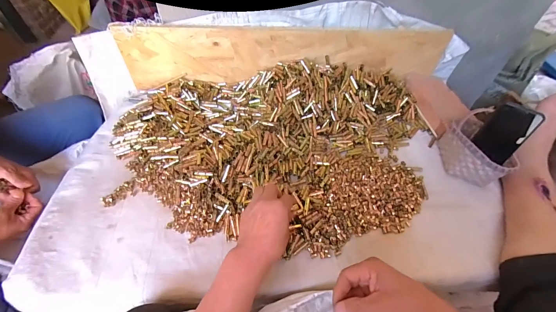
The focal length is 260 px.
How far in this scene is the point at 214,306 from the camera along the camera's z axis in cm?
31.3

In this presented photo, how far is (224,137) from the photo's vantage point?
0.66m

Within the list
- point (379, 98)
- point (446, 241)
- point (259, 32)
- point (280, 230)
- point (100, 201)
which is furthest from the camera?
point (379, 98)

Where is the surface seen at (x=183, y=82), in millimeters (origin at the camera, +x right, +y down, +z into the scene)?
(-275, -214, 748)

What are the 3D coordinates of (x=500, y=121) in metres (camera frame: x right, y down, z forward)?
(0.444, -0.069, 0.515)

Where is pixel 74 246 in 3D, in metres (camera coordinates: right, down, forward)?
(-0.380, 0.170, 0.480)

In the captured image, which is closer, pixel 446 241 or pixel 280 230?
pixel 280 230

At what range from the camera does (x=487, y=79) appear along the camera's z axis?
0.83m

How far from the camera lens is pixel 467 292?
469 millimetres

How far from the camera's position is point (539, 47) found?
1030 millimetres

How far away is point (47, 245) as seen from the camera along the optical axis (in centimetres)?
47.5

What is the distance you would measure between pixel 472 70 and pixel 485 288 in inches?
26.15

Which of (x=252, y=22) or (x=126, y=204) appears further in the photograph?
(x=252, y=22)

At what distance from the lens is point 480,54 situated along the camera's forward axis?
2.529 feet

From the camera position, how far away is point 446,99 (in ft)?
2.33

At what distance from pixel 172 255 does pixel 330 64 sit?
2.053 feet

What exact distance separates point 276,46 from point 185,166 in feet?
1.31

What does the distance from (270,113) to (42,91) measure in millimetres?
810

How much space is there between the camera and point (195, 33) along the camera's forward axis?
66.5 centimetres

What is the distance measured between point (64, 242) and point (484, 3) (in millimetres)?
1130

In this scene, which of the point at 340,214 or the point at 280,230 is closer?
the point at 280,230

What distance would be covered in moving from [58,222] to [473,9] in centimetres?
112.6

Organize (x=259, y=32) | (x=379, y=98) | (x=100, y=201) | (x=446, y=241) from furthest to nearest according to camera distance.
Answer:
(x=379, y=98) → (x=259, y=32) → (x=100, y=201) → (x=446, y=241)
